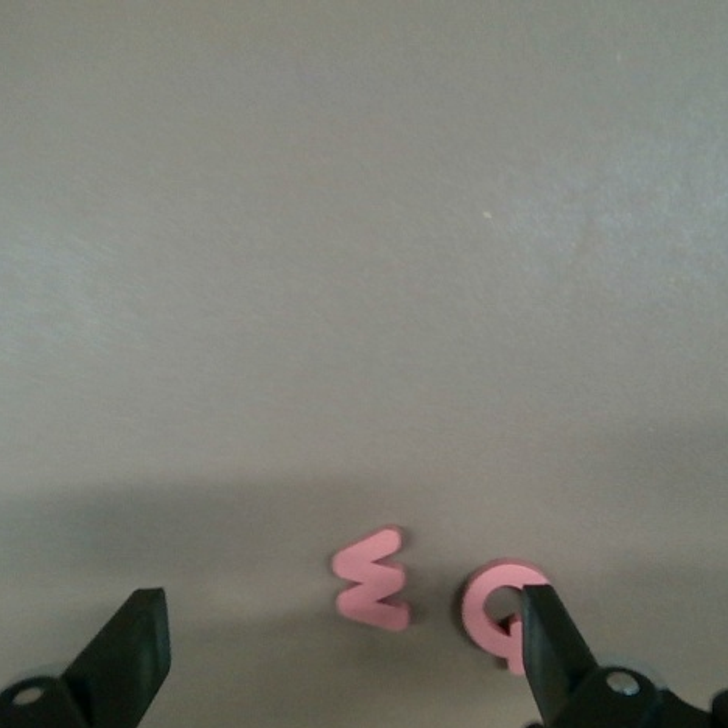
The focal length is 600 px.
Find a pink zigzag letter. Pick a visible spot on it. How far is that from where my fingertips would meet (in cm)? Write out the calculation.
Where the fingertips would meet: pixel (346, 594), depth ≈ 16.4 cm
Pink zigzag letter: pixel (377, 579), depth ≈ 21.2 cm
Forward = object depth - fingertip depth = 21.2 - 16.4 = 4.8 cm
Right of the fingertips ≈ 0.8 cm
Down from the fingertips ≈ 1.2 cm
Distance = √(forward² + right² + down²) = √(4.8² + 0.8² + 1.2²) = 5.0 cm
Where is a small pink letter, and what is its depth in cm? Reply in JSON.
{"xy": [498, 638], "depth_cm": 20.9}
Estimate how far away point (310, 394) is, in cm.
21.8
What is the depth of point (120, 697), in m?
0.121
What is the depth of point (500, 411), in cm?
21.4
